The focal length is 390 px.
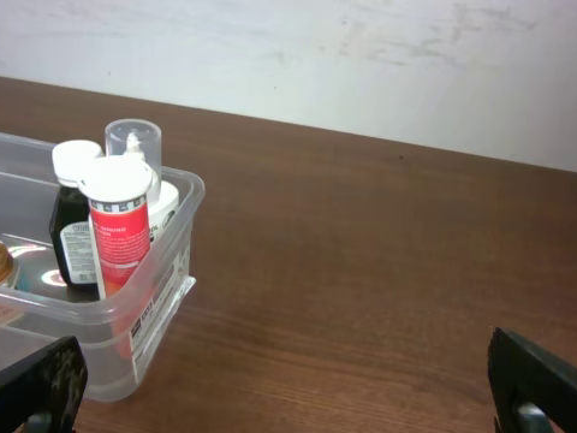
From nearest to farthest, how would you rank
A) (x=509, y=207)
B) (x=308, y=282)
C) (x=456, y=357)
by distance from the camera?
(x=456, y=357) → (x=308, y=282) → (x=509, y=207)

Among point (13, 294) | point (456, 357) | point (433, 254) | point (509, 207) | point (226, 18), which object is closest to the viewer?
point (13, 294)

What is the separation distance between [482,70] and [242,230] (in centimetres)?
40.6

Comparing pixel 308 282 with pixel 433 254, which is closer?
pixel 308 282

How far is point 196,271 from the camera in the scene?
0.33 m

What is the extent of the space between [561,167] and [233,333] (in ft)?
1.89

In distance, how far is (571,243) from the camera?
44.8 cm

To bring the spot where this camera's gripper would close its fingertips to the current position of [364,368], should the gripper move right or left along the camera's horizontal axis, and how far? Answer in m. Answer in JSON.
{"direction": "right", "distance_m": 0.059}

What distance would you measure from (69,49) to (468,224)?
62.0cm

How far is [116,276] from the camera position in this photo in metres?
0.21

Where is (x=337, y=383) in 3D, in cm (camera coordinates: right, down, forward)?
(3.3, 11.4, 26.9)

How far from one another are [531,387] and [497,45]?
564 millimetres

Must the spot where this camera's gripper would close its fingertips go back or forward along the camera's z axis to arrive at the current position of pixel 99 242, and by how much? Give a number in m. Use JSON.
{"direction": "forward", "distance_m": 0.100}

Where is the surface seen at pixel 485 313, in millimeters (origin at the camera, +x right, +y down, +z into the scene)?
(169, 83, 342)

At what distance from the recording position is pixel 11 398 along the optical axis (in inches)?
2.52

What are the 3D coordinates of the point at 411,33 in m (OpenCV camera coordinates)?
(0.164, -0.245, 0.525)

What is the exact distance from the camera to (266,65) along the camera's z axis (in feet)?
1.87

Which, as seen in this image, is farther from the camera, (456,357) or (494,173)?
(494,173)

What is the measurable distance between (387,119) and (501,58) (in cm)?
16.4

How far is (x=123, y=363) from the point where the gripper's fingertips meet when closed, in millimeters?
146

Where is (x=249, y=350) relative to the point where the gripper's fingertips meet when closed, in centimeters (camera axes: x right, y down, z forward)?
(-2.4, 6.1, 18.4)

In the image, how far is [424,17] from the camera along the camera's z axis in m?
0.51

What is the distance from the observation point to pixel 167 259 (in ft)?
0.74

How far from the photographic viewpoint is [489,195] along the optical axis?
512mm

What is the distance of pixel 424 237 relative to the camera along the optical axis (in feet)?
1.37

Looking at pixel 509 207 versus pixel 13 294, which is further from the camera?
pixel 509 207

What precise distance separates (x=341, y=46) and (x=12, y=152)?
42.8 cm
